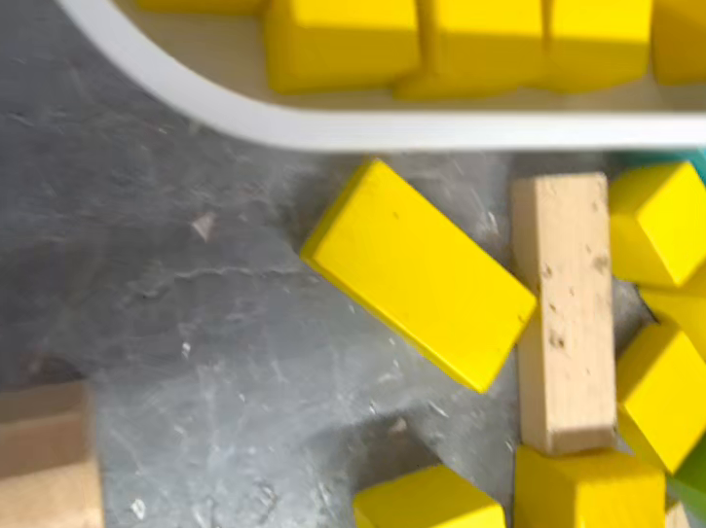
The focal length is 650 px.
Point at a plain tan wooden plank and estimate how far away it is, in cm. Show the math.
Position in the image: (560, 208)
Opposite edges: (558, 176), (570, 452)
Size in the image = √((570 − 558)² + (452 − 176)²) = 276 px
Real size ≈ 7.4 cm
Depth = focal length × real size ÷ size in the image = 650 × 7.4 ÷ 276 = 17.4 cm
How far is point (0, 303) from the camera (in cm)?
15.0
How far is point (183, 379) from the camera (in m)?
0.16
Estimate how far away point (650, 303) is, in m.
0.21
